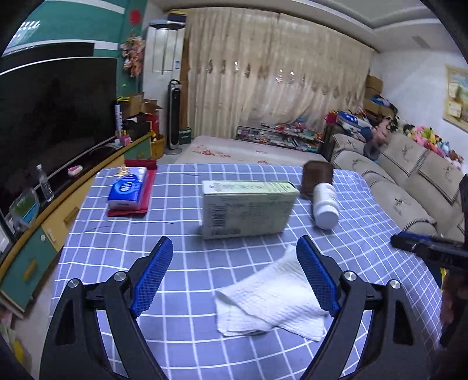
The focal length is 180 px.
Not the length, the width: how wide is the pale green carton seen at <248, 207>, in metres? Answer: 0.074
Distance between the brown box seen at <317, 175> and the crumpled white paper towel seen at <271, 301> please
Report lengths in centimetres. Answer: 25.2
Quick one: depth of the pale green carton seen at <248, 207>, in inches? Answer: 8.2
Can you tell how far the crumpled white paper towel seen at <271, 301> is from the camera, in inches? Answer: 5.7
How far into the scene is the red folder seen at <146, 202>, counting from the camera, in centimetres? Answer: 25.9
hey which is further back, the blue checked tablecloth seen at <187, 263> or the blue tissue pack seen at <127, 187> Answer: blue tissue pack
